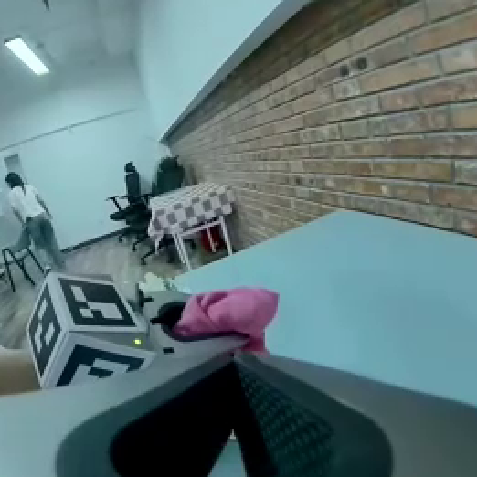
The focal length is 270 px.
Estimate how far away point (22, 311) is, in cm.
235.2
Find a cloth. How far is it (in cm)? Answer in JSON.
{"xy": [243, 311], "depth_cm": 26.2}
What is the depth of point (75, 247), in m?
4.176
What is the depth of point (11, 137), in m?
3.581
